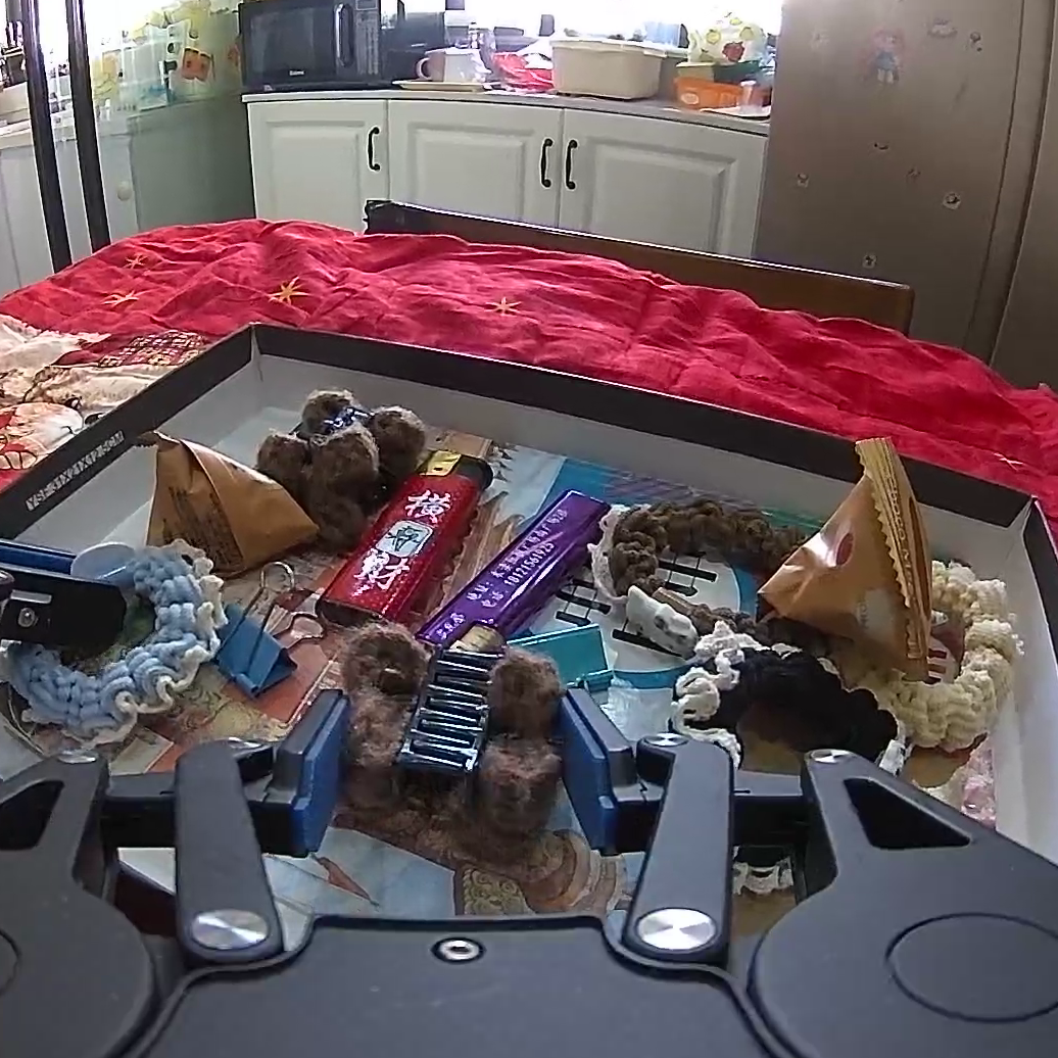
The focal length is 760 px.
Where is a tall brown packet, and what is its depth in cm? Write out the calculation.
Position in the image: (213, 505)
Endpoints: (155, 484), (296, 548)
Apparent size = √((296 - 155)² + (548 - 484)²) = 155 px
Actual size ≈ 4.8 cm
Distance = focal length × actual size / apparent size = 760 × 4.8 / 155 = 23.5 cm
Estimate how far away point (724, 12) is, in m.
1.431
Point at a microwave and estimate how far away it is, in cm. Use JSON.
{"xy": [298, 39], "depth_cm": 165.9}
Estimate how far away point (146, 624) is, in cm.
19.6
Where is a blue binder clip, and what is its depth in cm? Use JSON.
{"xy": [253, 662], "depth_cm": 19.6}
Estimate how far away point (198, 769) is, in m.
0.086
